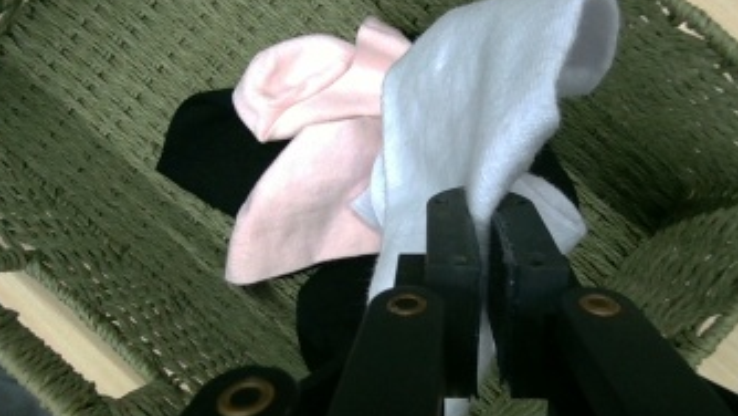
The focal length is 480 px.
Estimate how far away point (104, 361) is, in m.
0.29
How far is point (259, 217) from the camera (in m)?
0.25
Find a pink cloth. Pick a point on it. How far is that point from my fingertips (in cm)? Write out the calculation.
Where the fingertips would meet: pixel (472, 226), depth ≈ 11.2 cm
Pink cloth: pixel (306, 94), depth ≈ 26.4 cm
Ahead = object depth - fingertip depth = 26.4 - 11.2 = 15.2 cm
Right of the fingertips ≈ -8.0 cm
Down from the fingertips ≈ -6.4 cm
Distance = √(ahead² + right² + down²) = √(15.2² + (-8.0)² + (-6.4)²) = 18.3 cm
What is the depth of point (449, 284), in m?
0.08
